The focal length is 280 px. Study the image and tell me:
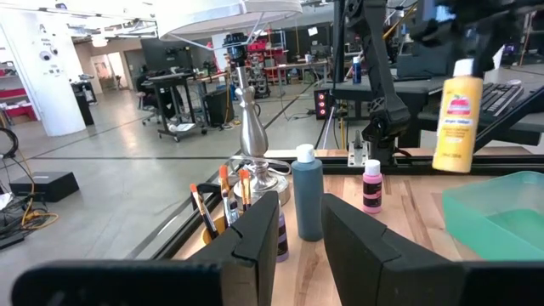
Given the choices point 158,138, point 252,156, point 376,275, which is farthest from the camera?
point 158,138

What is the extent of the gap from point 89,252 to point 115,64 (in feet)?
16.264

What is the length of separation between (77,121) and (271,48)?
12.408 ft

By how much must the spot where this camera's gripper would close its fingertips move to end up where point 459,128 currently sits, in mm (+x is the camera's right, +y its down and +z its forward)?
(255, -58, 282)

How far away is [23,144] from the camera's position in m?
4.918

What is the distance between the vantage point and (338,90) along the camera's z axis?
1.097m

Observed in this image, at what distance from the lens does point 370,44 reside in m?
0.600

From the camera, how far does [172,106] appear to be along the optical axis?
4.486m

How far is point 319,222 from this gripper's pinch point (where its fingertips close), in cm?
36.6

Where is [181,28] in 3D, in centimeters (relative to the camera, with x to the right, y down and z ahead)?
(-14.0, -19.1, 41.1)

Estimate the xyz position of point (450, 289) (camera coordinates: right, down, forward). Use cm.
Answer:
(2.5, 1.9, 3.9)

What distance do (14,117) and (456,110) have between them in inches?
280.74

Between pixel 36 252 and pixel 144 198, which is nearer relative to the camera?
pixel 36 252

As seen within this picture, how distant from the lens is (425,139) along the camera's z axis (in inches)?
35.68

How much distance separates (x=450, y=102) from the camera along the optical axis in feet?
1.286

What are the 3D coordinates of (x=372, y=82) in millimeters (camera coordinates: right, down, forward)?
(222, -164, 621)

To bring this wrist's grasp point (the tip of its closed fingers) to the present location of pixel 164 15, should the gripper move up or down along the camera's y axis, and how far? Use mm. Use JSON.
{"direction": "up", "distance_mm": 231}

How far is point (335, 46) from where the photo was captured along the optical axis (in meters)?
1.146

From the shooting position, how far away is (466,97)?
0.384m

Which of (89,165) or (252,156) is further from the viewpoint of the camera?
(89,165)

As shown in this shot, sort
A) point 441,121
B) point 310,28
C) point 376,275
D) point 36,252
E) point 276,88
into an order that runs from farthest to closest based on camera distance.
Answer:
point 276,88 > point 310,28 > point 36,252 > point 441,121 > point 376,275

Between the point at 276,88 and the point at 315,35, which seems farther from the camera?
the point at 276,88

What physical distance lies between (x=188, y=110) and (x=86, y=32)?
2.613 metres

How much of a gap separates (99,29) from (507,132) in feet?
21.073

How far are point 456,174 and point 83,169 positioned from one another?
402.8 centimetres

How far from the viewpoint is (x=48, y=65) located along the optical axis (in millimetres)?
4477

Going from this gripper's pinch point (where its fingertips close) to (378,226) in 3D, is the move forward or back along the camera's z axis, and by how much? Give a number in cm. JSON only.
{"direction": "back", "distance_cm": 3.4}
